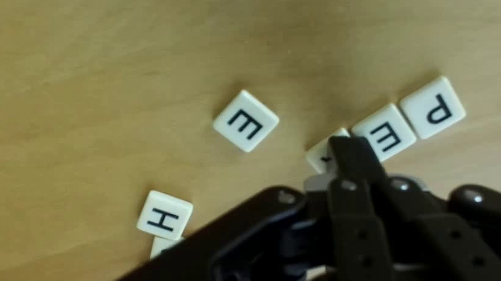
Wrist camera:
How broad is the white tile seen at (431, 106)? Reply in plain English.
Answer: roughly 1.9 cm
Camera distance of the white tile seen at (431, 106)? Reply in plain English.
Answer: Approximately 16.6 cm.
